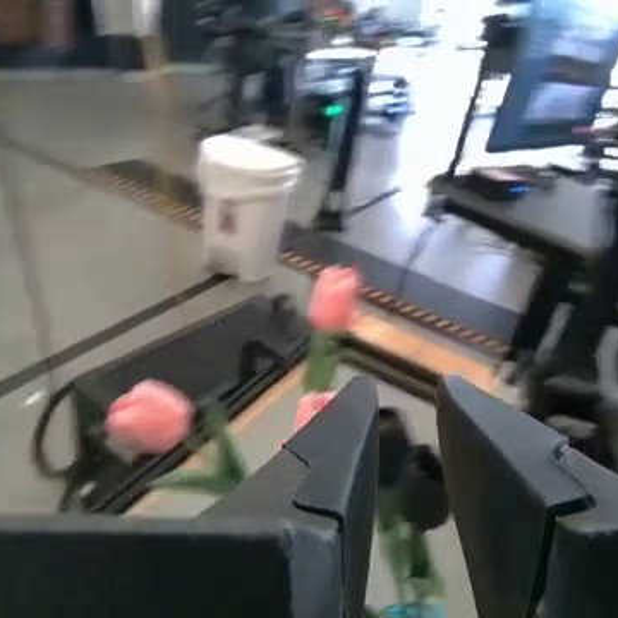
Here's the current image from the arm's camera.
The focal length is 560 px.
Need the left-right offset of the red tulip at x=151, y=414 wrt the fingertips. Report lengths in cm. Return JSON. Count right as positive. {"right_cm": -12.4}
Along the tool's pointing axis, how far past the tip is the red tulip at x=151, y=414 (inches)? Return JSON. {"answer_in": 6.8}
